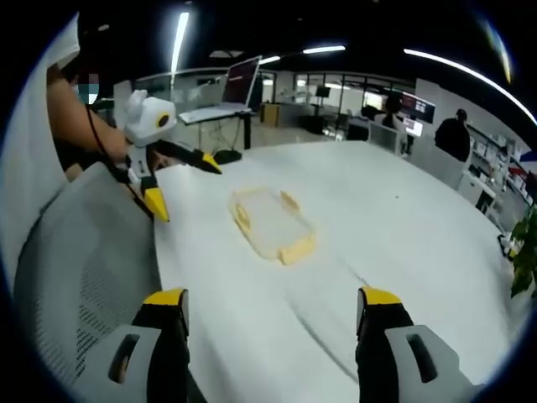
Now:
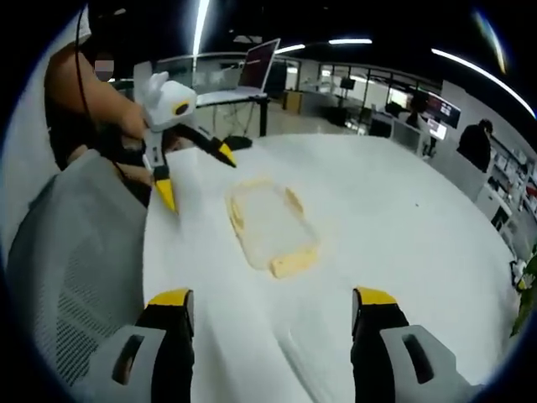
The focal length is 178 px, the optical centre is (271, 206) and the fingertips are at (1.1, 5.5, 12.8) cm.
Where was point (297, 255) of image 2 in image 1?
[300, 245]
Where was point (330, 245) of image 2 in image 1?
[326, 235]
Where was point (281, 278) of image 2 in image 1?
[289, 264]
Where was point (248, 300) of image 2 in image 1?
[264, 286]
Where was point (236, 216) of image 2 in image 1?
[242, 217]
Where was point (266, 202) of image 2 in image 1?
[264, 204]
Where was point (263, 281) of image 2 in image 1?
[274, 269]
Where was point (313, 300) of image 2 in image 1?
[319, 281]
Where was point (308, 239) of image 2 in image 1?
[305, 231]
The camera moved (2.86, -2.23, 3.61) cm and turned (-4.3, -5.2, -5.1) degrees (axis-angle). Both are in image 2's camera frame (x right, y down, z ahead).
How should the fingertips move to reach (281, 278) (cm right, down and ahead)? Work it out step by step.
Same point in image 1: (289, 264)
Lens distortion: small
With the camera's turn undone = (289, 264) rotated by (4.3, 5.2, 5.1) degrees = (300, 252)
Disparity in y = 252 − 278 = -26 px
Pixels from centre = 252 − 206 = 46 px
Depth = (focal length × move down − pixels from centre × move ahead) / disparity = (178 × (-2.23) − 46 × 3.61) / (-26) = (-396.94 − 166.06) / (-26) = -563 / (-26) = 21.7 cm
Right of the camera ≈ 1.3 cm
Down from the camera ≈ 9.3 cm
Offset = (right, down, depth) − fingertips = (1.3, 9.3, 21.7) − (1.1, 5.5, 12.8) = (0.2, 3.8, 8.9) cm
Between the fingers? no
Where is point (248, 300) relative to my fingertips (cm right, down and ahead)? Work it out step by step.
Same point in image 1: (264, 286)
Lens distortion: too large to triangulate
Estimated depth ≈ 18.2 cm
Right of the camera ≈ -2.6 cm
Down from the camera ≈ 10.8 cm
Offset = (right, down, depth) − fingertips = (-2.6, 10.8, 18.2) − (1.1, 5.5, 12.8) = (-3.7, 5.3, 5.4) cm
Between the fingers? no
